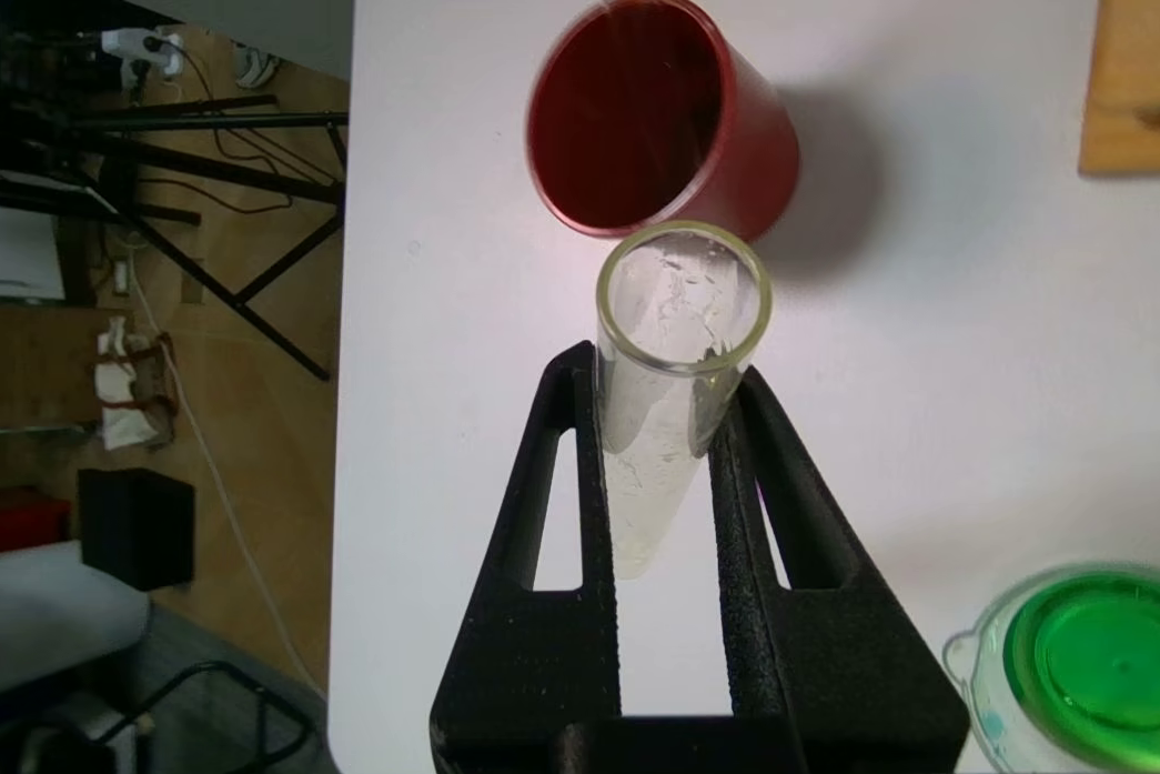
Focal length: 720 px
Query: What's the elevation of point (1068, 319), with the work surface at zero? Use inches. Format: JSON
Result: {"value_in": 0.0}
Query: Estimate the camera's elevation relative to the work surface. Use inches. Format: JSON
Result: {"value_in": 12.1}
